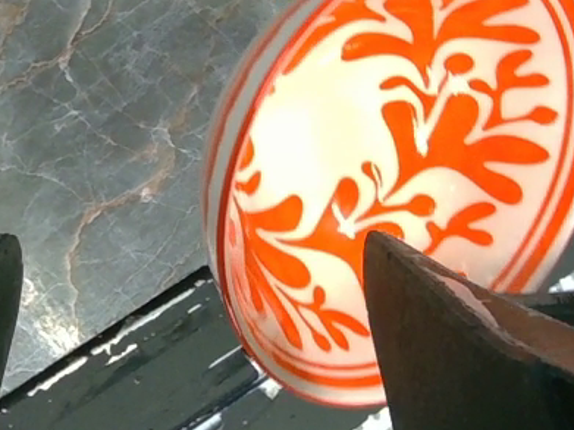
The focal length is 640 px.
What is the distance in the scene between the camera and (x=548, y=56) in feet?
0.55

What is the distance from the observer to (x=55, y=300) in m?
0.27

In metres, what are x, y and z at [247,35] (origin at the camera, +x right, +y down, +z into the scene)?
(-0.017, -0.077, 0.268)

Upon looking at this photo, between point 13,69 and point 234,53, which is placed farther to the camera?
point 234,53

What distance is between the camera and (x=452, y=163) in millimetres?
193

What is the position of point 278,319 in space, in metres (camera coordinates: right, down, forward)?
(-0.003, 0.026, 0.160)

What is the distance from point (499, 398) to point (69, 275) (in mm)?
214

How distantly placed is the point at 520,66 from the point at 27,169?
184mm

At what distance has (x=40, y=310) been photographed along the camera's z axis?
26.5cm

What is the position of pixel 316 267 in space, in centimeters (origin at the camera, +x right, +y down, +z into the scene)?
(0.8, 1.5, 18.3)

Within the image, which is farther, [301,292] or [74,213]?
[74,213]

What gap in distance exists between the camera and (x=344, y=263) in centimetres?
19.0

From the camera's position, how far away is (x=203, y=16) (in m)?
0.26

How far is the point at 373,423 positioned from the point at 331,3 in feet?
0.88

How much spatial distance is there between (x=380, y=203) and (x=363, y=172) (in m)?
0.01

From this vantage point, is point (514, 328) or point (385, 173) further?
point (385, 173)

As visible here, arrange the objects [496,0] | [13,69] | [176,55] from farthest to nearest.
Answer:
1. [176,55]
2. [13,69]
3. [496,0]

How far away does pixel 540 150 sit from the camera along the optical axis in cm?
18.2

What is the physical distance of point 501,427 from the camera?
9.0cm

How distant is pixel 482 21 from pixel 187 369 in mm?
202

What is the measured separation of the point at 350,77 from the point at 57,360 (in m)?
0.19

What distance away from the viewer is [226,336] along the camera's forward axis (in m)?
0.30

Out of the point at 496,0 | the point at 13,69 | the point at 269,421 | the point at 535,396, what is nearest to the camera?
the point at 535,396
